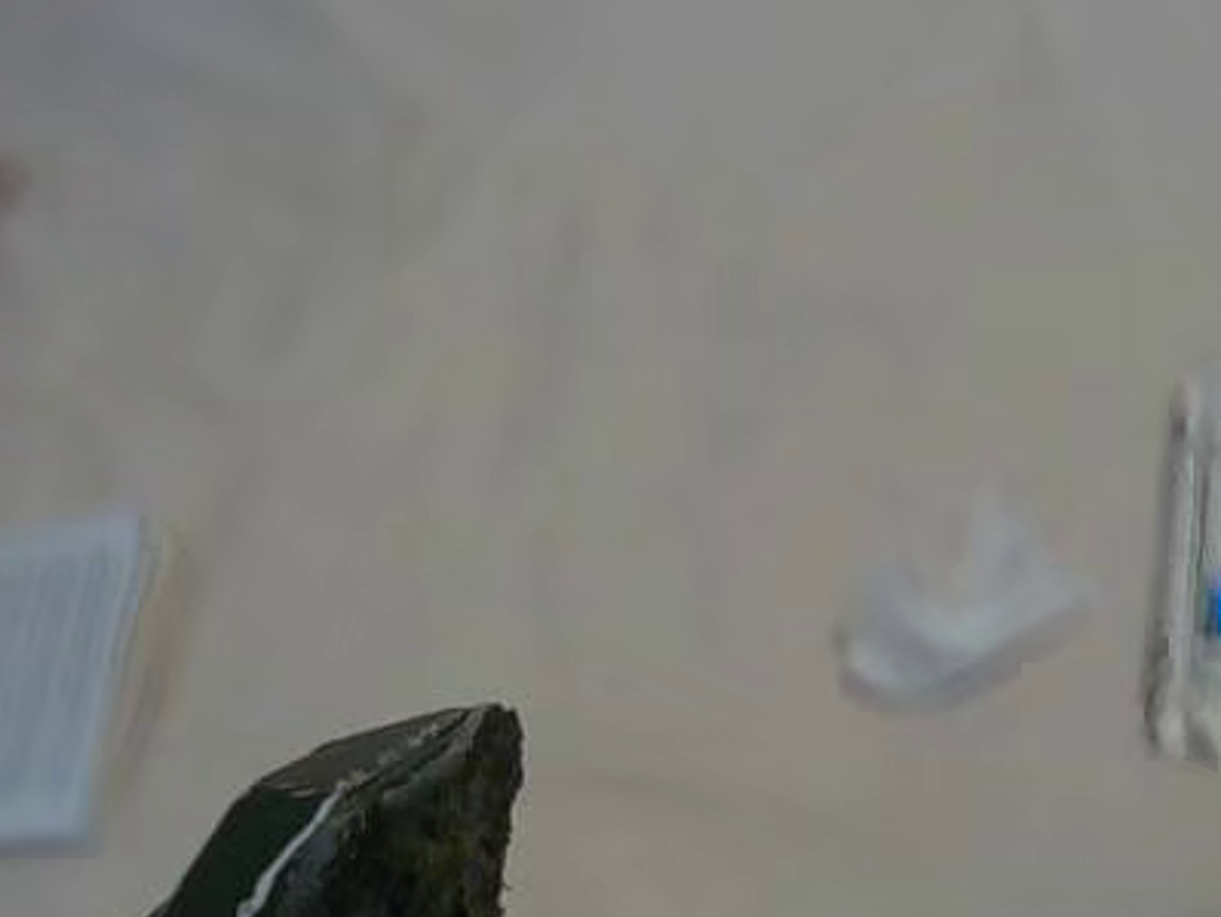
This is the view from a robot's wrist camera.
1. How far does the small crumpled white wrapper near x=955, y=614 lie from the point of view of this shot in centimeters?
About 43.0 centimetres
